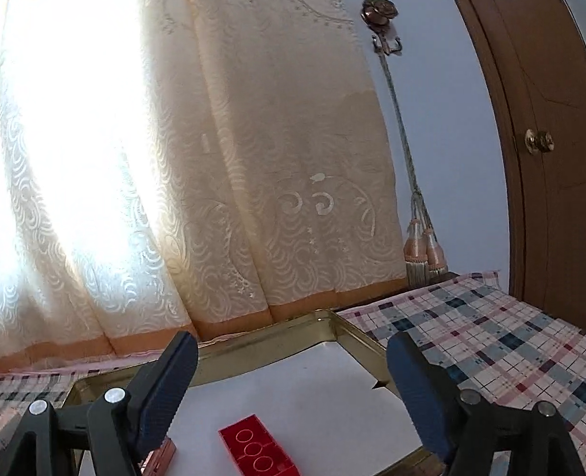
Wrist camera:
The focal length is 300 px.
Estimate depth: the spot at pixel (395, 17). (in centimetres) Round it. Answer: 41cm or so.
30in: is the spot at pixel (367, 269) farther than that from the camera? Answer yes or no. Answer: No
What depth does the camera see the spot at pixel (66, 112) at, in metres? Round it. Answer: Roughly 0.28m from the viewpoint.
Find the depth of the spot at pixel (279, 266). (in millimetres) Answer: About 376mm from the camera.
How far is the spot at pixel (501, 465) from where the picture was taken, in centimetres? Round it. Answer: About 11cm.
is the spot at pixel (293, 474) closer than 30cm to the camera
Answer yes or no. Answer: Yes
